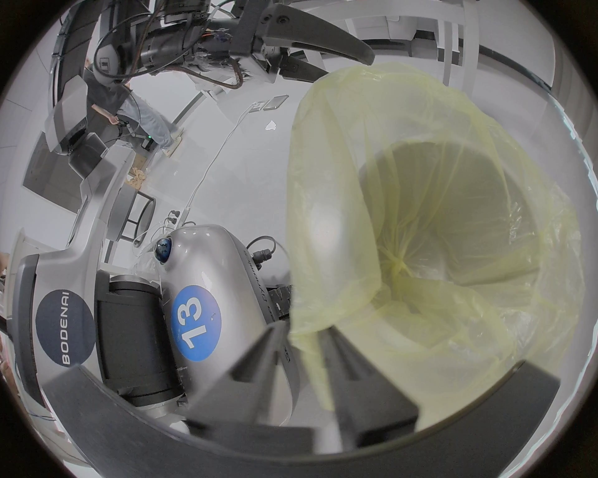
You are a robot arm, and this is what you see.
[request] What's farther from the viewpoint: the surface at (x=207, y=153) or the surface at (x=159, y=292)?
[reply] surface at (x=207, y=153)
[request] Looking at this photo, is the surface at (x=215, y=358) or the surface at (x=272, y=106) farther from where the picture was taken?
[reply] surface at (x=272, y=106)
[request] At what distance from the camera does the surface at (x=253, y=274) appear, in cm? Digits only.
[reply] 23.5
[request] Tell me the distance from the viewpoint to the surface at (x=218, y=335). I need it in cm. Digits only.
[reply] 15.7
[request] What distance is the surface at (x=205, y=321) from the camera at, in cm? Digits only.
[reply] 16.5
